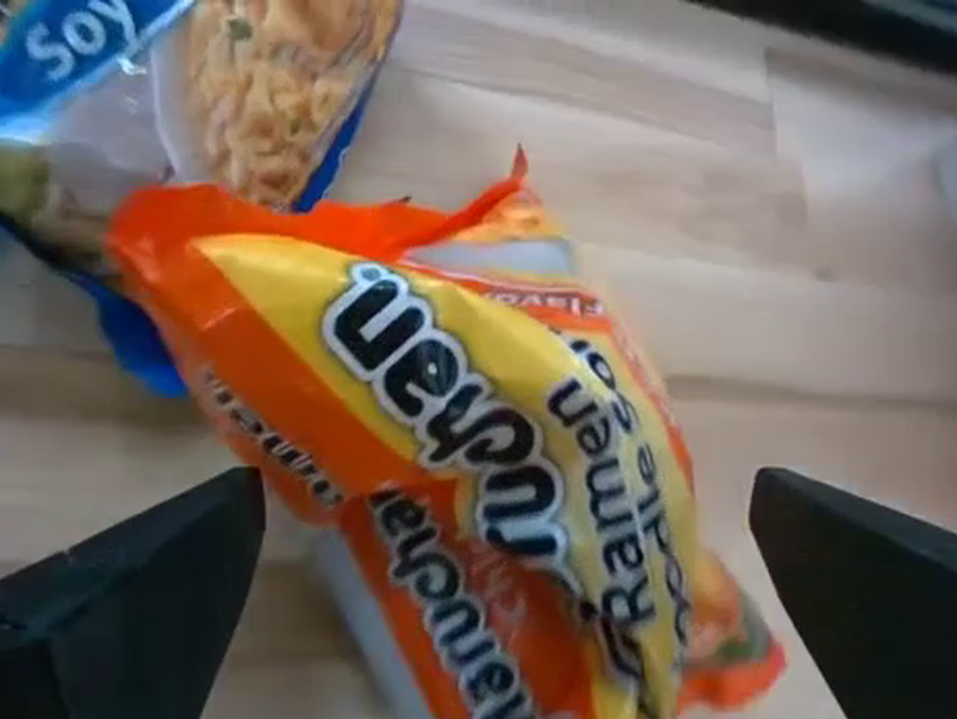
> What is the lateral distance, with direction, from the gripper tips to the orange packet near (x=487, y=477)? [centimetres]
left by 0.5
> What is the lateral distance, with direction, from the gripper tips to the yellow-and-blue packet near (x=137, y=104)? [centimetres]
left by 6.9
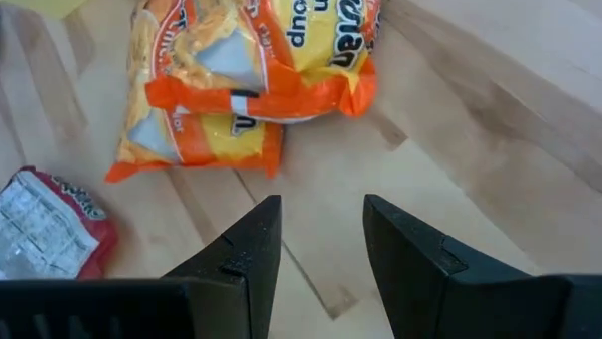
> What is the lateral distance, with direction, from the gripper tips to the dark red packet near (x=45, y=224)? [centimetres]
left by 19.1
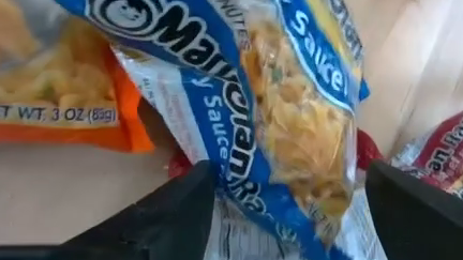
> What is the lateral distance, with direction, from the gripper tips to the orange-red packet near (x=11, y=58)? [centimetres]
left by 6.9
